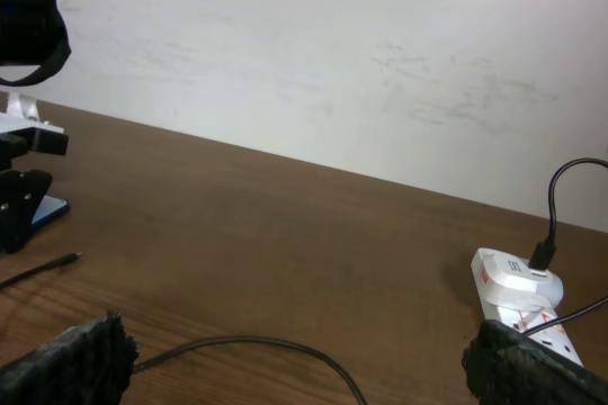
Operator: is the white adapter at column 520, row 290 more right than the gripper fingers
Robot: yep
Operator: What is the depth gap between the gripper fingertips and the white adapter at column 520, row 290, along the approach direction only? I need it in millimetres.
Robot: 196 mm
